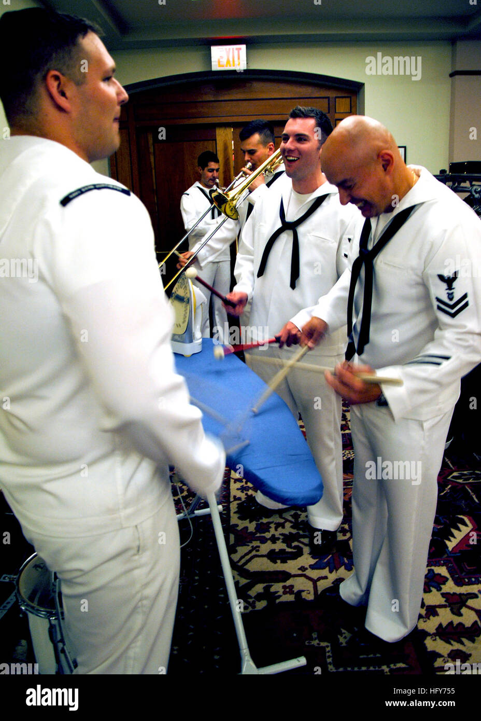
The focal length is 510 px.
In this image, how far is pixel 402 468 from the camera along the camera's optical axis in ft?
5.33

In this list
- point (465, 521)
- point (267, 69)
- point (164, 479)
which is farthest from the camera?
point (267, 69)

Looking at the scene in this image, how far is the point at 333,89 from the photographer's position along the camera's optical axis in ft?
18.7

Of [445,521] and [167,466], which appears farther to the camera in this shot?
[445,521]

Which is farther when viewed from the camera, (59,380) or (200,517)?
(200,517)

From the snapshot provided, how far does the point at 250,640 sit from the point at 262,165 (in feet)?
7.91

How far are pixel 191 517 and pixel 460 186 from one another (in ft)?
10.8

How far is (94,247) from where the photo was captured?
75 cm

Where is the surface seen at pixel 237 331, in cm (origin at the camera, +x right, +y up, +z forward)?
(-3, 31, 536)

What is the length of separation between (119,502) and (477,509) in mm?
2343

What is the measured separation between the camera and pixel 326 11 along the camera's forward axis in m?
4.83

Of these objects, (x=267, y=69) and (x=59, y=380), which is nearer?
(x=59, y=380)

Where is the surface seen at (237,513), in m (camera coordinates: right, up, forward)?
(-0.02, -0.82, 2.71)

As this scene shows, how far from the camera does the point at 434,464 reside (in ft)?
5.39

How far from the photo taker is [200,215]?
509cm

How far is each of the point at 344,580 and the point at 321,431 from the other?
0.65 m

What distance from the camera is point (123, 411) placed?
2.60ft

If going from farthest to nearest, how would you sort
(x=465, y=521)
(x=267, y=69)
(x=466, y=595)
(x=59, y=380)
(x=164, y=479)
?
1. (x=267, y=69)
2. (x=465, y=521)
3. (x=466, y=595)
4. (x=164, y=479)
5. (x=59, y=380)

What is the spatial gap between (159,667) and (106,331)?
30.4 inches

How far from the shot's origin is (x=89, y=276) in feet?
2.44

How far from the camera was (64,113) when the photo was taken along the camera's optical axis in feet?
2.97

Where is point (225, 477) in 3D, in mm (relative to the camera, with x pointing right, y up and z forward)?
(-94, -720, 3107)

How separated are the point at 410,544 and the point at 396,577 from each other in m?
0.15
